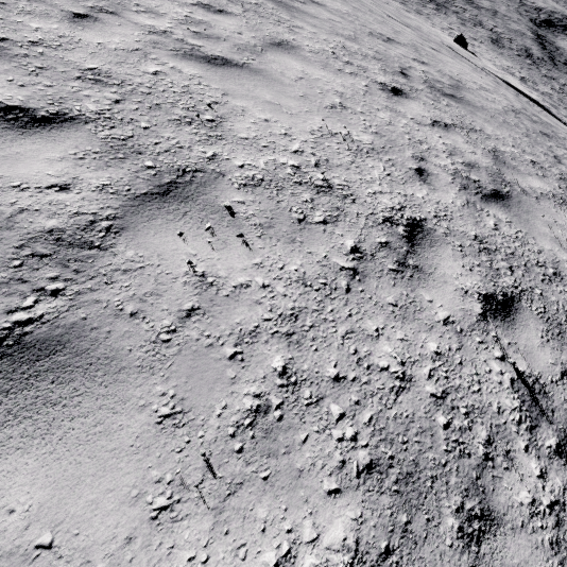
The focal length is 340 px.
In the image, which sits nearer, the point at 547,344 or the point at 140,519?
the point at 140,519

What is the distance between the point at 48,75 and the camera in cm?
298

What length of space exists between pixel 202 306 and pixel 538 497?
93.2 inches

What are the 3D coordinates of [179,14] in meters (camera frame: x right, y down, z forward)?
(-1.38, -3.63, 4.77)

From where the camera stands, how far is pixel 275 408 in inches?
71.3

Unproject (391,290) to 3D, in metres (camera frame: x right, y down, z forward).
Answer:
(0.87, 0.06, 2.66)

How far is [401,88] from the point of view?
20.6 ft

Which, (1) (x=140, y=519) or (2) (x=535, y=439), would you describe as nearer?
(1) (x=140, y=519)

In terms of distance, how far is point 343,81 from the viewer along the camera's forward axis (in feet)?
17.4

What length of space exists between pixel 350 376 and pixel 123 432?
1.25m

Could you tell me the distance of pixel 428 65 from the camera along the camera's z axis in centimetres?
871

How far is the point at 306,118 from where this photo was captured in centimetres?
400

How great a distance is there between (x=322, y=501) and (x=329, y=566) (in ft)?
0.80

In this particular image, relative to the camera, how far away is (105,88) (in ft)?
10.2

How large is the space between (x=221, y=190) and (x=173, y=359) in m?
1.46

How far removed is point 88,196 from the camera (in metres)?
2.33

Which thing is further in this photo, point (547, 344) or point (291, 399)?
point (547, 344)

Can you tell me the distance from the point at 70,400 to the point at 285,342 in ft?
3.58

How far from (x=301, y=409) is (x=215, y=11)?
19.8ft

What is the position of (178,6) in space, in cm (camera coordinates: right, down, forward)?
(-144, -385, 493)

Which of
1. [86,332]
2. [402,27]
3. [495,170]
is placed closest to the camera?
[86,332]

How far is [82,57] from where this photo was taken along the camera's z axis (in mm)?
3278

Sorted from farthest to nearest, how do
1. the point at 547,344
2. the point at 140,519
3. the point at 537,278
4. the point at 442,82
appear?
the point at 442,82
the point at 537,278
the point at 547,344
the point at 140,519
